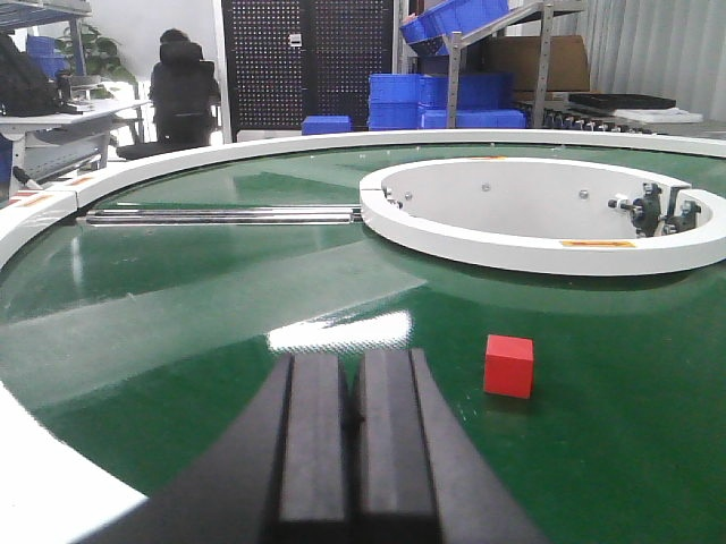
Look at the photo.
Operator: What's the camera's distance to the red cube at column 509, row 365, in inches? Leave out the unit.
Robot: 17.5
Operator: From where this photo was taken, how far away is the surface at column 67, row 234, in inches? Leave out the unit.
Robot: 34.2
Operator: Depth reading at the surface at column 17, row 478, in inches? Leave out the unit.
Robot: 12.2
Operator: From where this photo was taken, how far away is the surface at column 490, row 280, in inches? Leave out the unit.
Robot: 26.4
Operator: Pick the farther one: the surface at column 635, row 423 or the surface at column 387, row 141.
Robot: surface at column 387, row 141
